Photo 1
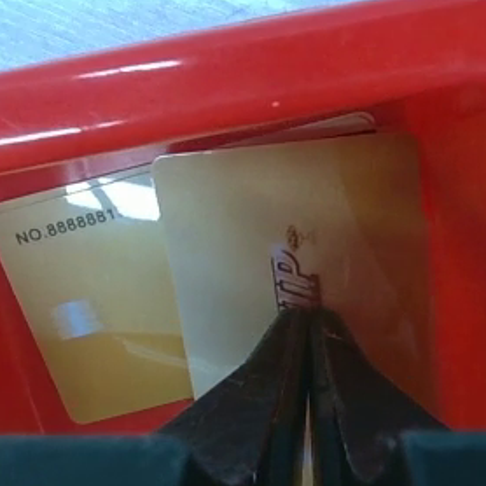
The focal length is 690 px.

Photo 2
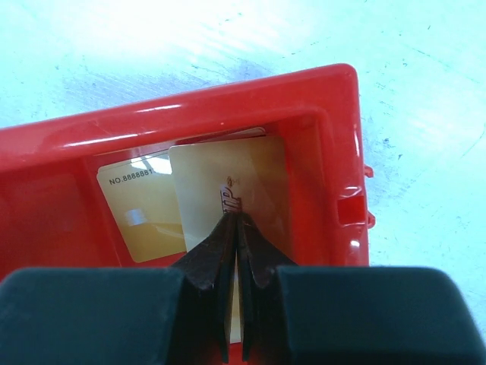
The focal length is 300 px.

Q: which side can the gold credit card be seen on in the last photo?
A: Left.
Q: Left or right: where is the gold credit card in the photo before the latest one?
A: Left.
